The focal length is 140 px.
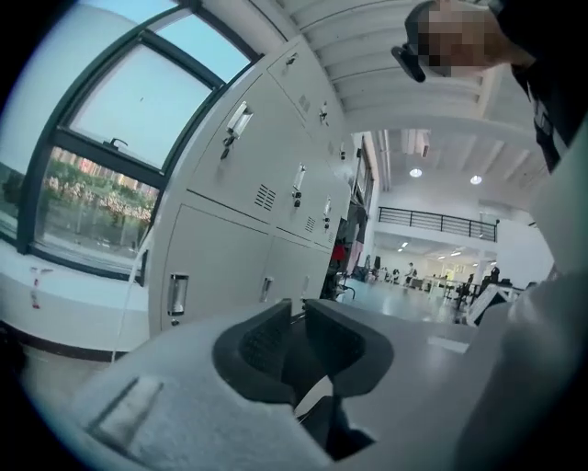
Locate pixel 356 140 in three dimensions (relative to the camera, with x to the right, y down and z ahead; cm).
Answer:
(124.4, -188.0, 243.5)

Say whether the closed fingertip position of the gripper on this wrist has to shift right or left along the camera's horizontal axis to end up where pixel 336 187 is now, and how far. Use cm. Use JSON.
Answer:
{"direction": "right", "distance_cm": 24.0}

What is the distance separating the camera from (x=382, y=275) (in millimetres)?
6417

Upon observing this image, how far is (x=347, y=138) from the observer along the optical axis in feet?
2.830

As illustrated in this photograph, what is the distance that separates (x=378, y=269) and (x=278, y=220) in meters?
7.677

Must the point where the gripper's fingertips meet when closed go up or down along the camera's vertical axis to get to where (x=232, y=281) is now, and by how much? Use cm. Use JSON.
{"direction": "down", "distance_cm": 8.4}

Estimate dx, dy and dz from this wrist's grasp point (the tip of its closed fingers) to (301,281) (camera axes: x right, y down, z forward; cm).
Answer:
(1.8, 19.0, 55.0)

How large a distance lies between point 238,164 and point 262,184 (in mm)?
91

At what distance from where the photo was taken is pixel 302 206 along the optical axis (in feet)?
1.844

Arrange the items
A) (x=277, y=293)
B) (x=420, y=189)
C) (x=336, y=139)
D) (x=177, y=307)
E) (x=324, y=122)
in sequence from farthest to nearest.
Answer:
(x=420, y=189)
(x=336, y=139)
(x=324, y=122)
(x=277, y=293)
(x=177, y=307)

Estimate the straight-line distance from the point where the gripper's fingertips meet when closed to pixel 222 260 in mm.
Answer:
288

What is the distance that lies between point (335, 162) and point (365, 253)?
5738mm

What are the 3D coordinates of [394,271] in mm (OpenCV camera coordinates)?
(4972, 2050, 6059)

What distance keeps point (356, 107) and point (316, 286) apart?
2.251 metres

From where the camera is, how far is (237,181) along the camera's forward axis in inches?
12.59

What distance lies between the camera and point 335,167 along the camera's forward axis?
2.514 ft

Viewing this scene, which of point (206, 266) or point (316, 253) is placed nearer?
point (206, 266)

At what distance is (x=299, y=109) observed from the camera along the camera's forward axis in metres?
0.438

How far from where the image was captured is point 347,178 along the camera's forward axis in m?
0.960

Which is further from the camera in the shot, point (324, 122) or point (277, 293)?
point (324, 122)

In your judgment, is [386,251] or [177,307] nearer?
[177,307]

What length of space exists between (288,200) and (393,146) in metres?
6.210

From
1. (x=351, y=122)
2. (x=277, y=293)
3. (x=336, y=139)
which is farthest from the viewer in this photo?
(x=351, y=122)

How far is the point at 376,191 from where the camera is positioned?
18.918 feet

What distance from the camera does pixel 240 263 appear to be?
0.367 metres

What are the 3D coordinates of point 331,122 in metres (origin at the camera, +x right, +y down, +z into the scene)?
(0.192, -0.603, 0.644)

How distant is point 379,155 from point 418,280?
5.990 metres
